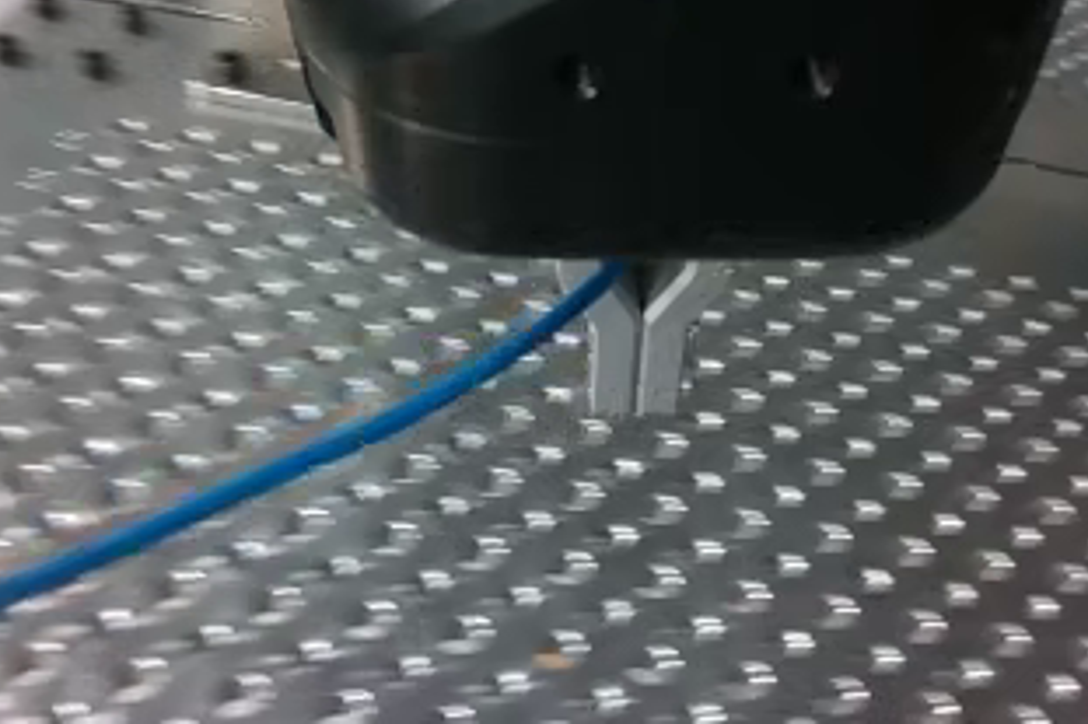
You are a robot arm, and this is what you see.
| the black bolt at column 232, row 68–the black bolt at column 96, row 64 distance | 4.2 cm |
